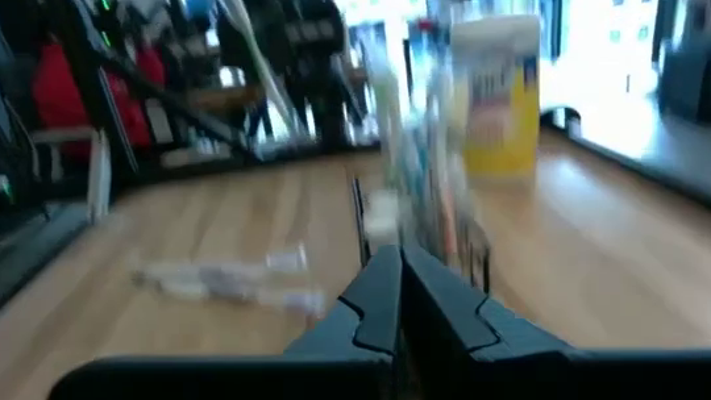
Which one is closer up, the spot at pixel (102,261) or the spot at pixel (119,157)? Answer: spot at pixel (102,261)
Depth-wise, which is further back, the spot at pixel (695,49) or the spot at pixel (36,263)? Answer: spot at pixel (695,49)
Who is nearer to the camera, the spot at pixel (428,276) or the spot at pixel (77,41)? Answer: spot at pixel (428,276)
